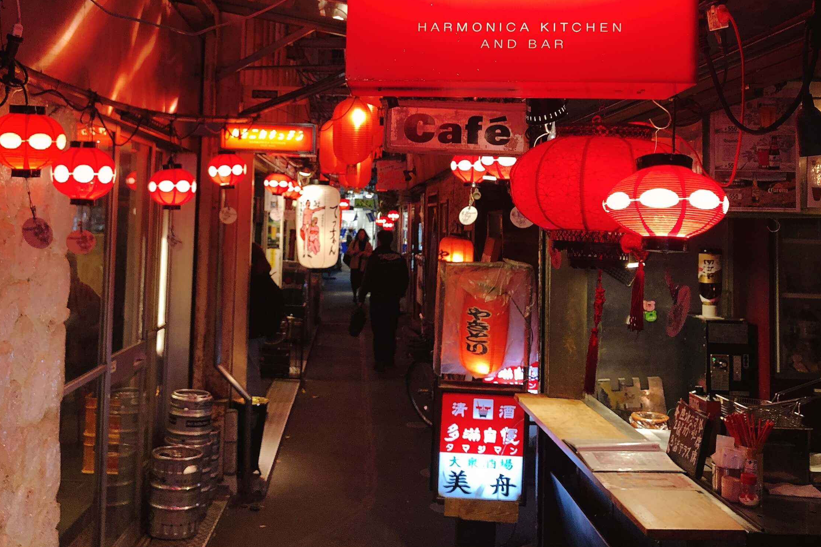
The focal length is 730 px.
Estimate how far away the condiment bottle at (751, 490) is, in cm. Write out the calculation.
Edge pixels: (750, 471), (749, 506)
True size ≈ 19.2 cm
Size in the image = √((750 - 749)² + (506 - 471)²) = 35 px
Depth = focal length × true size / size in the image = 730 × 19.2 / 35 = 400.5 cm
